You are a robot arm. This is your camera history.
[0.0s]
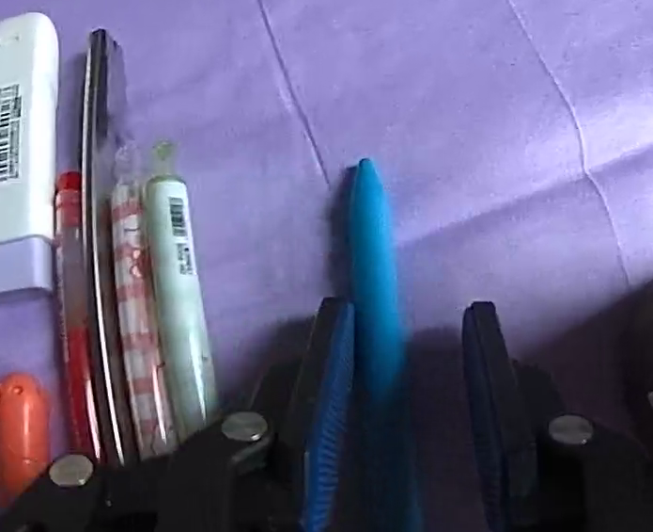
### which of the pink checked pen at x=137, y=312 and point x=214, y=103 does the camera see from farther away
point x=214, y=103

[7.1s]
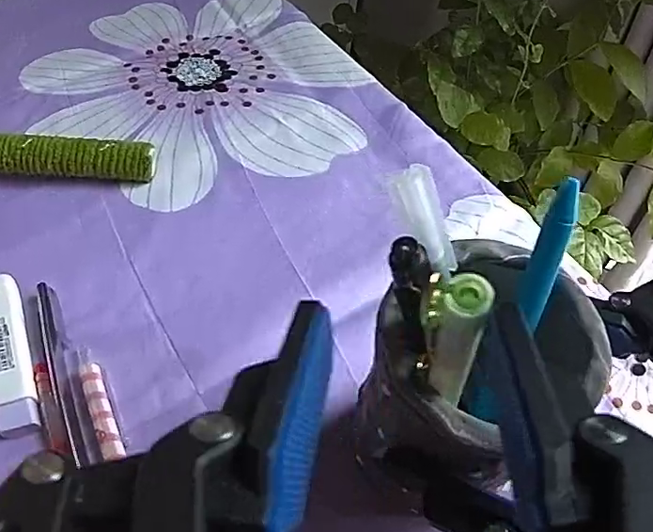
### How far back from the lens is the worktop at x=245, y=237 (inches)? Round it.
12

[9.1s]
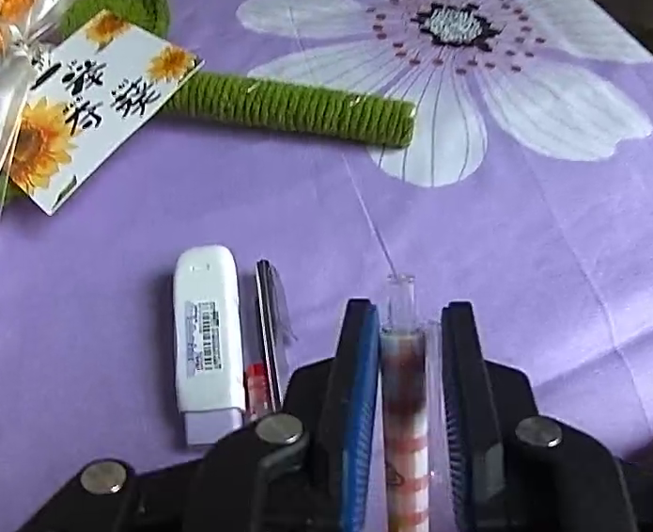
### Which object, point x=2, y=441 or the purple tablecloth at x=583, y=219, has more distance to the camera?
purple tablecloth at x=583, y=219

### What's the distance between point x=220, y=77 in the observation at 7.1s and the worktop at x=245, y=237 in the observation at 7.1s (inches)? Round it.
6

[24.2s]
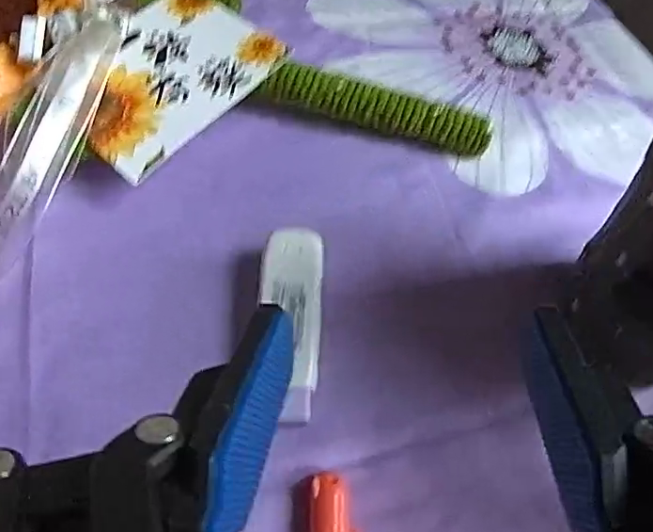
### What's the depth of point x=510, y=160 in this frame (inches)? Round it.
11

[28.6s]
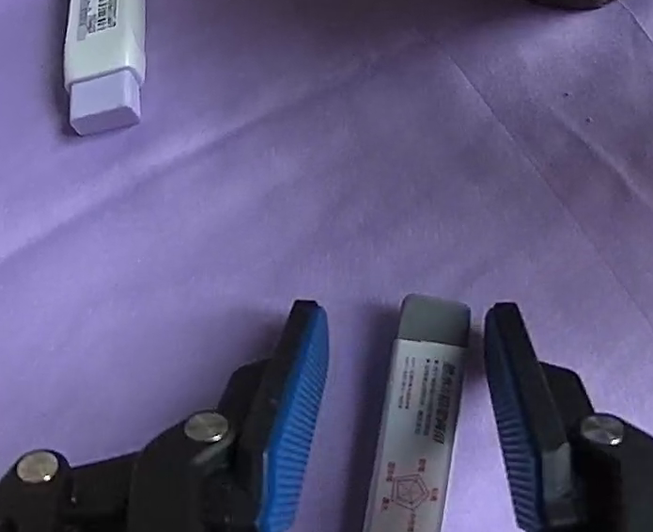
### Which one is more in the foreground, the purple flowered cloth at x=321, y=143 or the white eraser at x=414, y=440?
white eraser

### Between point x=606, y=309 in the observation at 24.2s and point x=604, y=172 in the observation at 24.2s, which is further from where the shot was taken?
point x=604, y=172 in the observation at 24.2s

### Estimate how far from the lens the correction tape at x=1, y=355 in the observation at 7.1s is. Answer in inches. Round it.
9

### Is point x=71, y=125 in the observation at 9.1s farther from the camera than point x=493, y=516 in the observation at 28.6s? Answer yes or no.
Yes.

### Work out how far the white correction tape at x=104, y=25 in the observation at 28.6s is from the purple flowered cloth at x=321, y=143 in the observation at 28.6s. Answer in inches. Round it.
3

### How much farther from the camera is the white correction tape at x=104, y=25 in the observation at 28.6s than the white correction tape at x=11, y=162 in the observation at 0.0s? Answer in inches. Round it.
1

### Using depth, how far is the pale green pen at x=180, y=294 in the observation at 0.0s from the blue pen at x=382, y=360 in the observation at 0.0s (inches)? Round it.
2

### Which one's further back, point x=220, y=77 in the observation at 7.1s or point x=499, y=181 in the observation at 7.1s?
point x=499, y=181 in the observation at 7.1s

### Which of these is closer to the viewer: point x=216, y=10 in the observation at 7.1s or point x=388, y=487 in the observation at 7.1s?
point x=388, y=487 in the observation at 7.1s

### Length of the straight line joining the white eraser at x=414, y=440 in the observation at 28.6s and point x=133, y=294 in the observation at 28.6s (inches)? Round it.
3

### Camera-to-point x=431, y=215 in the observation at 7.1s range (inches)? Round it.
6

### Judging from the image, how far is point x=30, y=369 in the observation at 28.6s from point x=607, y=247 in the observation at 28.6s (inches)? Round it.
6

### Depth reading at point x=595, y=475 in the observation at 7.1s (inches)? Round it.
3

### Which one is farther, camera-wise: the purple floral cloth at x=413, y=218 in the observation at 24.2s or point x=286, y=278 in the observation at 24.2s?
purple floral cloth at x=413, y=218 in the observation at 24.2s

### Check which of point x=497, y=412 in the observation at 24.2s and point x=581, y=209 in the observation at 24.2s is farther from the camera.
point x=581, y=209 in the observation at 24.2s

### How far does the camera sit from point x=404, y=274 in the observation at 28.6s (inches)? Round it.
5

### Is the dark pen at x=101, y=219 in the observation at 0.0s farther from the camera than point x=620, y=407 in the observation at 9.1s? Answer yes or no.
No.

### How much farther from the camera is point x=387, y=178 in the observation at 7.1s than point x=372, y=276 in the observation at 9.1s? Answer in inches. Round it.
4

